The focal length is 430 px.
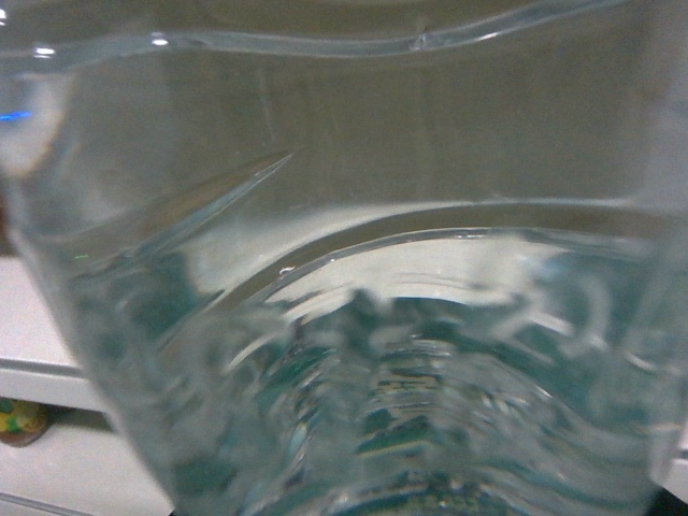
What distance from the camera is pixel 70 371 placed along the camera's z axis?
1.026 ft

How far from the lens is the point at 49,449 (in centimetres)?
61.2

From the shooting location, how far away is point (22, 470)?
59.0 cm

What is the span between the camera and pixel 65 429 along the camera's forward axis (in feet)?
2.084

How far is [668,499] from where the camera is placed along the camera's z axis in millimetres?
79
